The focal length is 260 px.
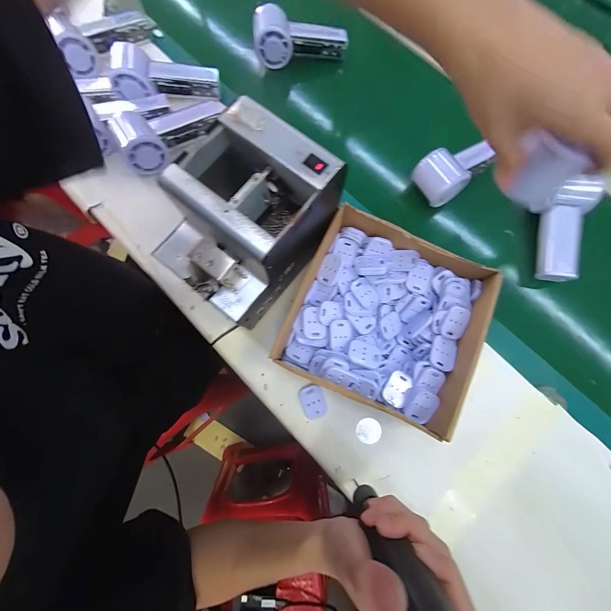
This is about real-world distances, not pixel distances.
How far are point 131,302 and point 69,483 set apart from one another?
0.241 m

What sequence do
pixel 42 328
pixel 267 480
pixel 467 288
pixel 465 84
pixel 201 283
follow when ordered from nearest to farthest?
pixel 465 84, pixel 201 283, pixel 467 288, pixel 42 328, pixel 267 480

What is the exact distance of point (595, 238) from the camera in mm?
627

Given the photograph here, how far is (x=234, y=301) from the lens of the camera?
27.3 cm

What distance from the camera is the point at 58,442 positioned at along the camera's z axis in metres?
0.337

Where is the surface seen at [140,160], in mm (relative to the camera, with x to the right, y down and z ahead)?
(-230, -202, 360)

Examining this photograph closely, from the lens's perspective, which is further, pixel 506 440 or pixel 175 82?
pixel 175 82

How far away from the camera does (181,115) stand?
0.374 meters

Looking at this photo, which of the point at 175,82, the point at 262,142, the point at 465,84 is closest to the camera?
the point at 465,84

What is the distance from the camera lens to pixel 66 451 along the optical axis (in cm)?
33.7

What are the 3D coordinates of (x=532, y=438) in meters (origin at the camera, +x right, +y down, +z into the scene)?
(0.289, 0.169, 0.327)

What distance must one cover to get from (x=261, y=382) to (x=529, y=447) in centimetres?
34.9

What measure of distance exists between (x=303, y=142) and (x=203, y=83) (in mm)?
295

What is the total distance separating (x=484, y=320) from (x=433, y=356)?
6.8 cm

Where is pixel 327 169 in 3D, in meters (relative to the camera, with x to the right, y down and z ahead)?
(0.019, -0.121, 0.230)

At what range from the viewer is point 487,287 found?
0.300 metres

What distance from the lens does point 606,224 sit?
608mm

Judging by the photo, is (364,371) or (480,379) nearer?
(364,371)

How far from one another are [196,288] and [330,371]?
0.176 metres

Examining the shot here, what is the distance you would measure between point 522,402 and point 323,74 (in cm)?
62.9

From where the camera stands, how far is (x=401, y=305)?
325mm

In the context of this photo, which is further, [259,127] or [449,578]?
[259,127]

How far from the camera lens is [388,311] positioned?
32.7cm
